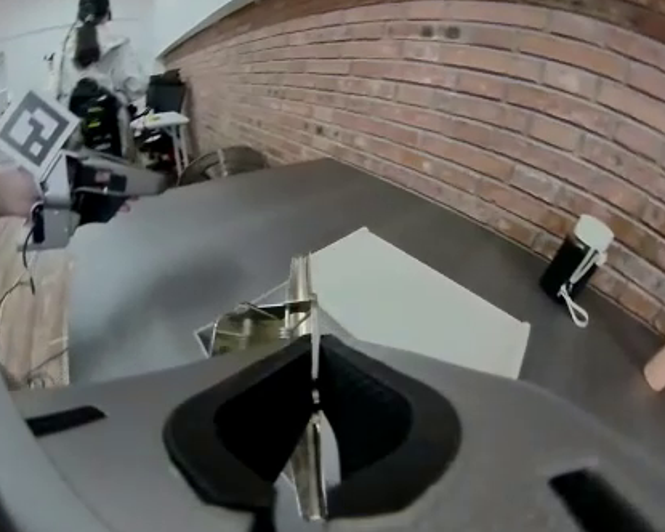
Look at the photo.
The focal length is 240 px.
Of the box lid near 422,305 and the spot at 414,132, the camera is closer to the box lid near 422,305.
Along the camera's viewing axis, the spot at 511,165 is 454 mm out.
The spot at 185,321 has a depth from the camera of 282 mm.
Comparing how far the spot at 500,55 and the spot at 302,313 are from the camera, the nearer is the spot at 302,313.
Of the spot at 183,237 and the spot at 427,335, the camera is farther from the spot at 183,237.
